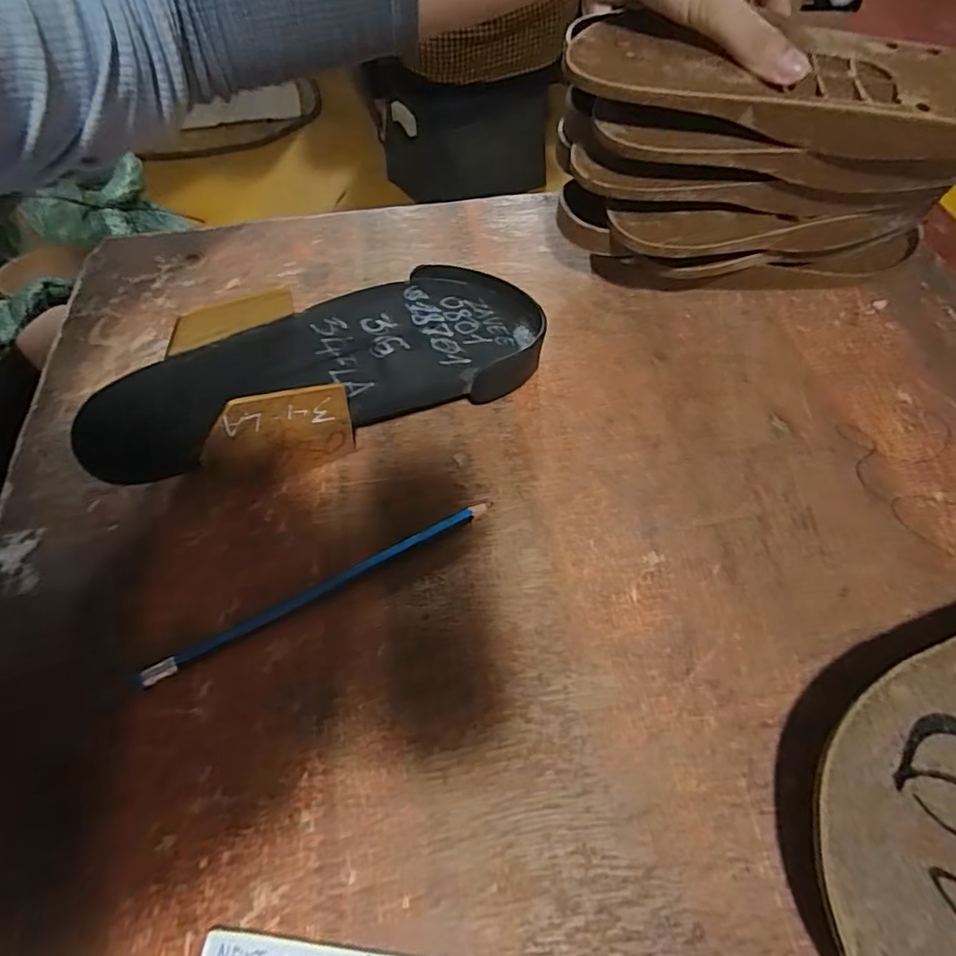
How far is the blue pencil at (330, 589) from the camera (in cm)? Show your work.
Edges: (139, 683), (487, 503)
Actual span parallel to the image plane ≈ 18.2 cm
Apparent span = sqrt((487 - 139)^2 + (683 - 503)^2) = 392 px
Focal length ≈ 570 px
Distance from the camera = focal length * actual span / apparent span = 570 * 18.2 / 392 = 26.5 cm
